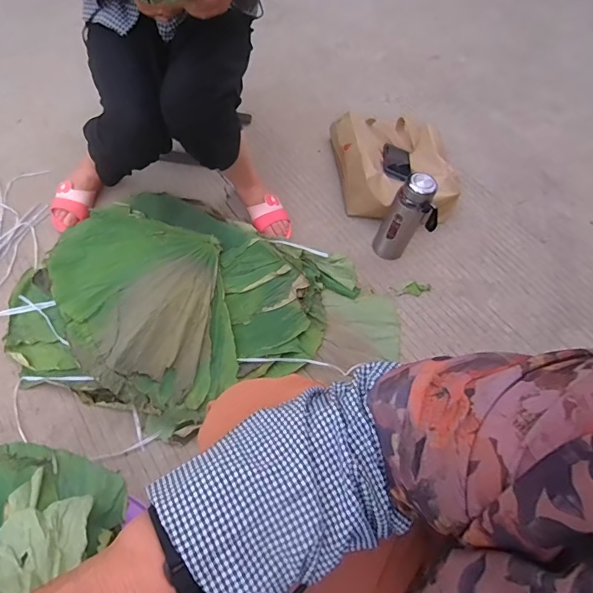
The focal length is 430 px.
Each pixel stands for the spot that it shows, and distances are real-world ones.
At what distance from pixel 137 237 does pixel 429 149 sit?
0.900 meters

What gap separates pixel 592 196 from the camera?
1417 millimetres

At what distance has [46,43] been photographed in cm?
153.1

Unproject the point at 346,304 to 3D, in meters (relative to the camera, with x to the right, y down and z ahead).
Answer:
(0.114, 0.015, 1.051)

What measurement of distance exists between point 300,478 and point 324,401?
0.189 feet

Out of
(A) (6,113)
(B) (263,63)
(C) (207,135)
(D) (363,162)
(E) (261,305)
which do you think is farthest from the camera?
(B) (263,63)

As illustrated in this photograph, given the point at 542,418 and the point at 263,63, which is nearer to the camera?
the point at 542,418

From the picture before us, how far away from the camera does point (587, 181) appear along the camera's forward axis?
4.794ft

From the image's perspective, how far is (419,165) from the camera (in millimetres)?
1295

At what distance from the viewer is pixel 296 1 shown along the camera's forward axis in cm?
191.4

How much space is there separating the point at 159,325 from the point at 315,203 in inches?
24.07

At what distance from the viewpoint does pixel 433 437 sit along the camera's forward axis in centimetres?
29.9

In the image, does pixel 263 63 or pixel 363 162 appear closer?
pixel 363 162

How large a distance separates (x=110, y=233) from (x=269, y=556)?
85.2 centimetres

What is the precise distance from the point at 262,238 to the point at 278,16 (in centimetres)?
138.5

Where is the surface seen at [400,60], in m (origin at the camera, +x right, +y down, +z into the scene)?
(0.405, -0.935, 1.666)

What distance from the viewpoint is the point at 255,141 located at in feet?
4.446

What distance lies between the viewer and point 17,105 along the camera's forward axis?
1.312m

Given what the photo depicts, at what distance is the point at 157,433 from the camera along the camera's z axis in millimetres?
845

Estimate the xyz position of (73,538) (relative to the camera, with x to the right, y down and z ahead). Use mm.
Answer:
(-242, 259, 460)

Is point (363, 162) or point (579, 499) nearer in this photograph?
point (579, 499)

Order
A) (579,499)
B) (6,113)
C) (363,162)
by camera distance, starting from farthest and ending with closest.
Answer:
(6,113)
(363,162)
(579,499)

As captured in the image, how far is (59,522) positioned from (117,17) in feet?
2.982
